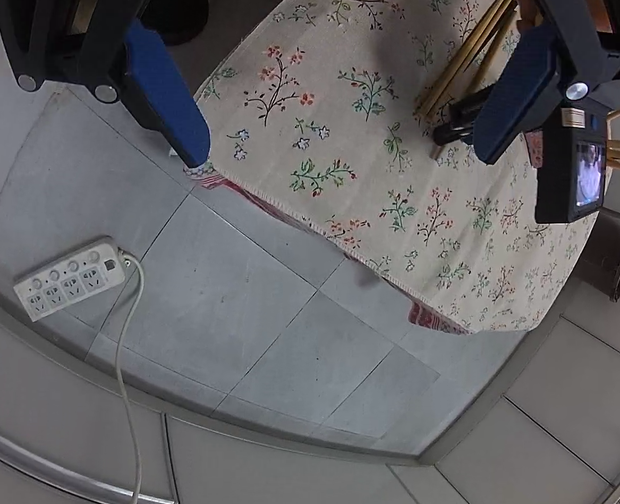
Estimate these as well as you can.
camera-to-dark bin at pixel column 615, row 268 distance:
74 centimetres.
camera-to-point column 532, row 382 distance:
100 centimetres.
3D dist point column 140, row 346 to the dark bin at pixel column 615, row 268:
137 centimetres.
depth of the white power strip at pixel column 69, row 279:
41 centimetres.
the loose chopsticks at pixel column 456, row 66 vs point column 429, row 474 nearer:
The loose chopsticks at pixel column 456, row 66.
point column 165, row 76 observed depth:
8 centimetres.
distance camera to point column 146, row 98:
7 centimetres.
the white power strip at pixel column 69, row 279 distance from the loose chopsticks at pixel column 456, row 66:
59 centimetres.
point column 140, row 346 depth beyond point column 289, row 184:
27 centimetres.
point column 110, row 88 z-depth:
7 centimetres.
